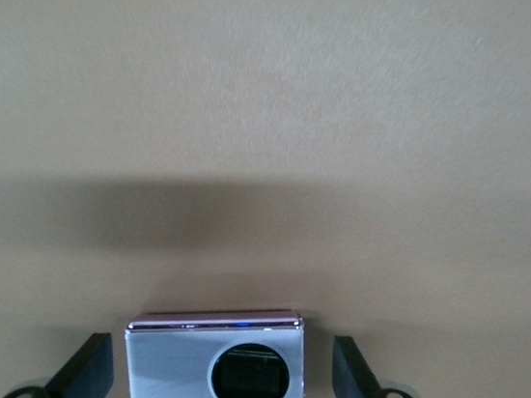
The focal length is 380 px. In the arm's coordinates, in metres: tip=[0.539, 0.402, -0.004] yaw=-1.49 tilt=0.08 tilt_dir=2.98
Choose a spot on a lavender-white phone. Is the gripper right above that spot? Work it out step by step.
Lavender-white phone: pixel (177, 382)
Where the gripper would land: (223, 343)
Gap right in the image ≈ -0.019 m
Gap up in the image ≈ -0.011 m
Image right, in the arm's axes = (cos(yaw), sin(yaw)) = (cos(-1.49), sin(-1.49)) = (0.081, -0.997)
Image up, in the arm's axes = (-sin(yaw), cos(yaw)) = (0.997, 0.081)
Move = gap right × image right + gap up × image up = -0.019 × (0.081, -0.997) + (-0.011) × (0.997, 0.081) = (-0.013, 0.018) m
New position = tip + move = (0.539, 0.402) + (-0.013, 0.018) = (0.526, 0.420) m
Distance to move = √((-0.013)² + 0.018²) = 0.022 m
Lined up (within 0.02 m)? 0.022 ≥ 0.02, so no
